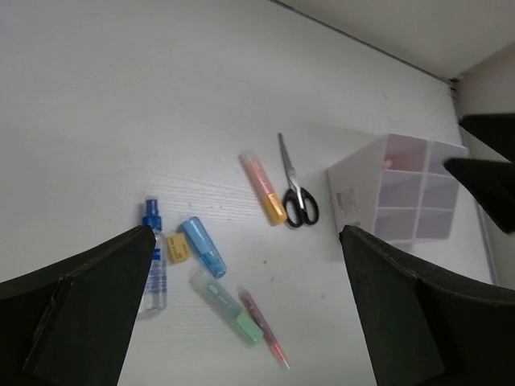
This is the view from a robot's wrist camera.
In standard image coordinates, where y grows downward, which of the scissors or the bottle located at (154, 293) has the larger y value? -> the bottle
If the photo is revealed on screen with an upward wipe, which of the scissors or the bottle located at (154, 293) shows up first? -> the bottle
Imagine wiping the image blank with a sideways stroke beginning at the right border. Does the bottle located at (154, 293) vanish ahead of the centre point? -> no
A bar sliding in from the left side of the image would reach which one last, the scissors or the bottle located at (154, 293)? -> the scissors
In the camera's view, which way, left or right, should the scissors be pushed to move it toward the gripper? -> left
